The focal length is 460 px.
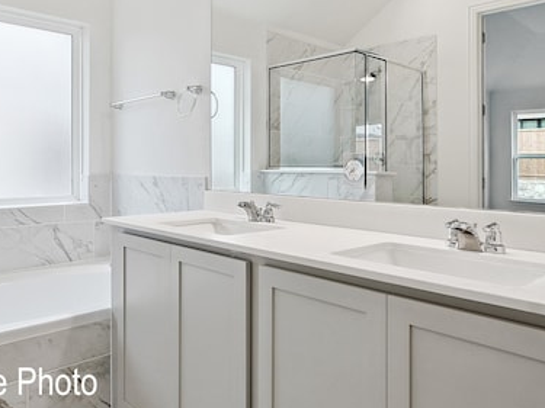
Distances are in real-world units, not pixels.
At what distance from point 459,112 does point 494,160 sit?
0.18 m

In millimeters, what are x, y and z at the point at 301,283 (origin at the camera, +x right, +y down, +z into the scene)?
(72, 205, 1230)

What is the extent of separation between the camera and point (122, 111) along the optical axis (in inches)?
115

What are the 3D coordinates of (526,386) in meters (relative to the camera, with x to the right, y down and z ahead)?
(0.45, 0.32, 0.89)

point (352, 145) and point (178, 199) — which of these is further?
point (178, 199)

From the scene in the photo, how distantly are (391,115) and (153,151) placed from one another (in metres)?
1.58

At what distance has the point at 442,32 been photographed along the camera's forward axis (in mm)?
1479

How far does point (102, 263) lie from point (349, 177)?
186 centimetres

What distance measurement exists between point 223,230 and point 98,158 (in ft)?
4.72

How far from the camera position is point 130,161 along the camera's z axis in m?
2.88

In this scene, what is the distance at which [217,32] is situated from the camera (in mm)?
2249

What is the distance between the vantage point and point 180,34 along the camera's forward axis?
8.09 ft

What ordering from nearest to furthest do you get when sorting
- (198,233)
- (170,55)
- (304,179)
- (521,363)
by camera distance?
(521,363) → (198,233) → (304,179) → (170,55)

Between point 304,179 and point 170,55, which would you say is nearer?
point 304,179

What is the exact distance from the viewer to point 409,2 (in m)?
1.54

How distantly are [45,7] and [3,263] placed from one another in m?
1.57

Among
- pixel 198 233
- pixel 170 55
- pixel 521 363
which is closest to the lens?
pixel 521 363

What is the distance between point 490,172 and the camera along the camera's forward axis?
4.69 feet

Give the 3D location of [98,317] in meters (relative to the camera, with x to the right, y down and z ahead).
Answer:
(-0.76, 0.49, 1.98)

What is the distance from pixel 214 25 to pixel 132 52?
2.67 feet

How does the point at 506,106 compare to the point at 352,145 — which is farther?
the point at 352,145

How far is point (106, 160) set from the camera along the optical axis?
9.96 ft

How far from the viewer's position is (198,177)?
2.42 metres
